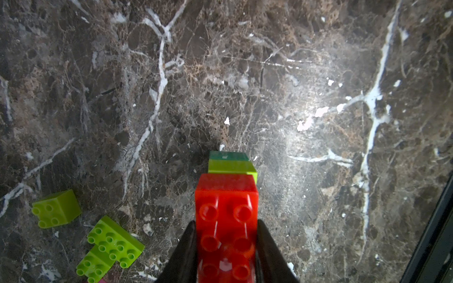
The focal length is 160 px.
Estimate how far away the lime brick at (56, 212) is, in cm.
17.0
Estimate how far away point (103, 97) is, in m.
0.173
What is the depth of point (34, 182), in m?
0.195
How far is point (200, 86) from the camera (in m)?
0.168
